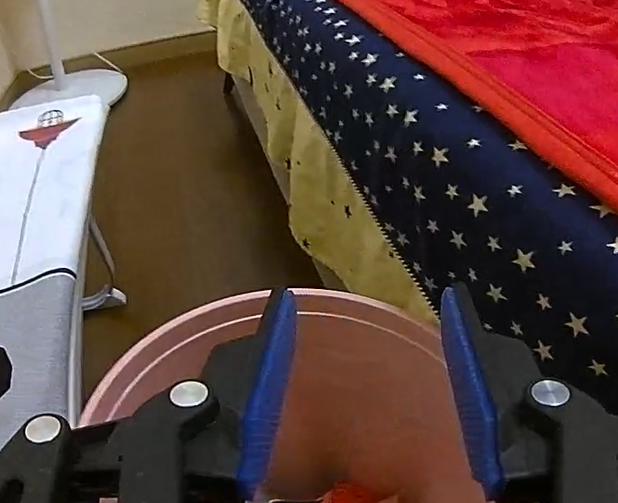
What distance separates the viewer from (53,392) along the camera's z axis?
0.871 feet

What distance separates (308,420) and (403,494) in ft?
0.33

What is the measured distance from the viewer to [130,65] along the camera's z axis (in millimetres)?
1523

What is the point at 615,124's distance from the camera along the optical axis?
0.21m

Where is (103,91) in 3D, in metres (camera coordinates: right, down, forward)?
(-0.606, -0.439, 1.318)

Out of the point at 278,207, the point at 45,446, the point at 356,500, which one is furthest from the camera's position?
the point at 278,207

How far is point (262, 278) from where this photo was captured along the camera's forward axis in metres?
0.85

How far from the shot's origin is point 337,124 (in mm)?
396

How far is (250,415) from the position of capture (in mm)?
84

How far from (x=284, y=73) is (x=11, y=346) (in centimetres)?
39.1

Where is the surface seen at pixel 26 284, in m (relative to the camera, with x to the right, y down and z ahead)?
(-0.212, 0.031, 0.333)

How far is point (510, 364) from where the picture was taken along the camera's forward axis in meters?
0.09

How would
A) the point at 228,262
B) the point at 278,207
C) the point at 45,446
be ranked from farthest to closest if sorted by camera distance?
the point at 278,207, the point at 228,262, the point at 45,446

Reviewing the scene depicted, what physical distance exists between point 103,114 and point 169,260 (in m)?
0.40

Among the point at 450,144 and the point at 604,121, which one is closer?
the point at 604,121

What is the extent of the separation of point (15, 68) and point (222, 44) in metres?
1.00

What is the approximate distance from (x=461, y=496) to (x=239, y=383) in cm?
28.3

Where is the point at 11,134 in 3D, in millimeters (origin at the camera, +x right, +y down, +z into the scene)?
(-354, -122, 503)

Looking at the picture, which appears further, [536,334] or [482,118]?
[482,118]

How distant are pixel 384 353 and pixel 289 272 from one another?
0.54 m

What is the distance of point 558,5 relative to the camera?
35.1 centimetres

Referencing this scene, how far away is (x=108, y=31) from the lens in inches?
56.09

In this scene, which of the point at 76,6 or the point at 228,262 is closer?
the point at 228,262
